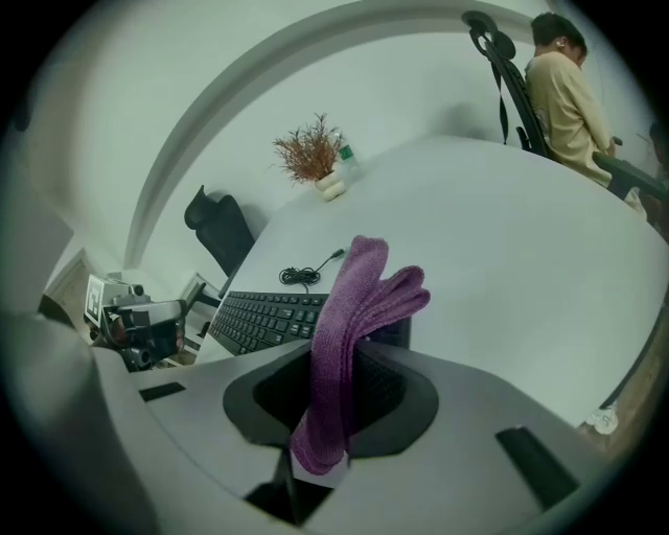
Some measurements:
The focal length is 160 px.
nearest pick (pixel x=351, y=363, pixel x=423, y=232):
pixel x=351, y=363
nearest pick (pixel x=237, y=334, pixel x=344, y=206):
pixel x=237, y=334
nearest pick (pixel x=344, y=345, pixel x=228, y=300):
pixel x=344, y=345
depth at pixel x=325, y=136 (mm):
395
